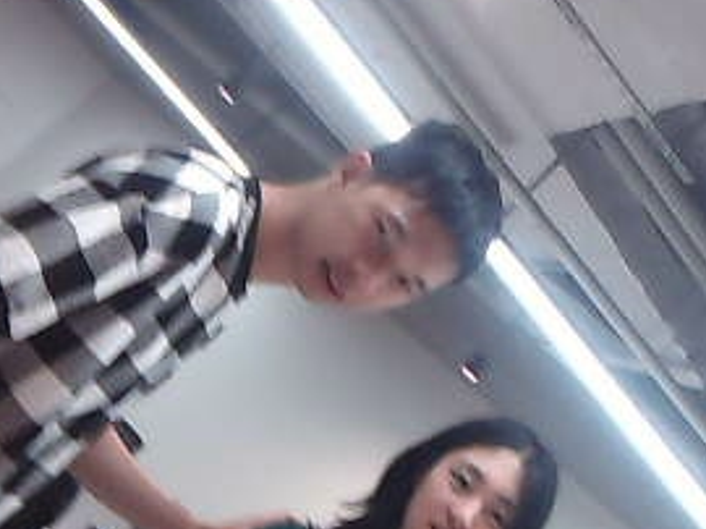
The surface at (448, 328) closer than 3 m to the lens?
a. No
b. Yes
a. No

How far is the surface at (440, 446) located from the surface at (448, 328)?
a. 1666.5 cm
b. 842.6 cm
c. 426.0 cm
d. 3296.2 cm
c. 426.0 cm

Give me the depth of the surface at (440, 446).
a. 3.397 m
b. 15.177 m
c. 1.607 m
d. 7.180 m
c. 1.607 m

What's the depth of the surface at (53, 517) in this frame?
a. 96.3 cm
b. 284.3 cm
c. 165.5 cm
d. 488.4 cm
b. 284.3 cm

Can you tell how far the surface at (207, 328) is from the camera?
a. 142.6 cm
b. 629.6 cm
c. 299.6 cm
a. 142.6 cm

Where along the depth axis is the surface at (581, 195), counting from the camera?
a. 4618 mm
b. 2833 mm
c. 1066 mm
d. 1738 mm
a. 4618 mm

